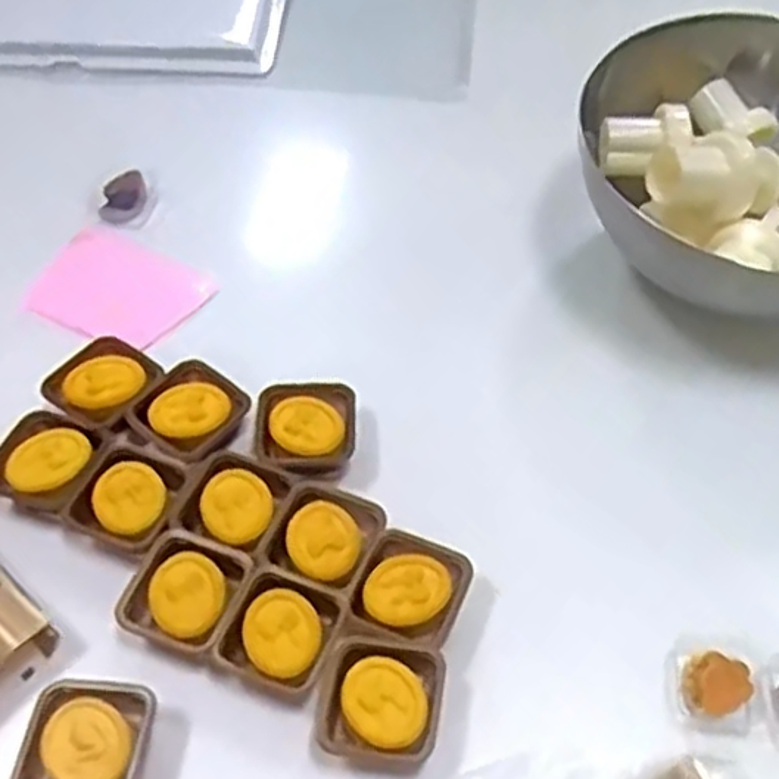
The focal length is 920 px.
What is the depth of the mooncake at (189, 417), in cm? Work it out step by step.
Endpoints: (219, 372), (158, 450)
True size ≈ 6.7 cm
Apparent size = √((219 - 158)² + (450 - 372)²) = 99 px
Distance = focal length × true size / apparent size = 920 × 6.7 / 99 = 62.3 cm
